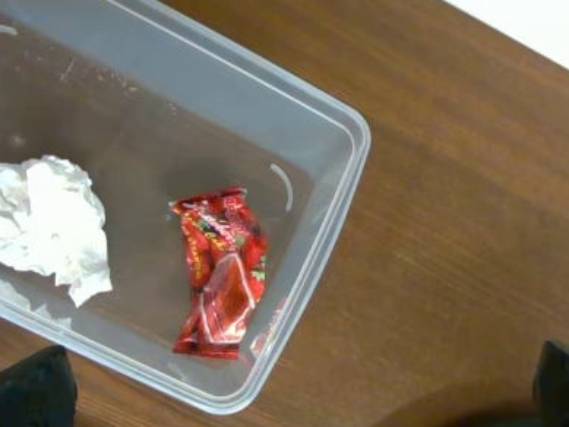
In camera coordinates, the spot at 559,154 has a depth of 42.0 centimeters.
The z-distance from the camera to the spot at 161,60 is 32.9 centimeters.
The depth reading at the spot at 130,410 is 32.0 centimeters.
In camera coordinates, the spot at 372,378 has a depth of 34.9 centimeters.
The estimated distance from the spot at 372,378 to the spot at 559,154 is 26.7 centimeters.
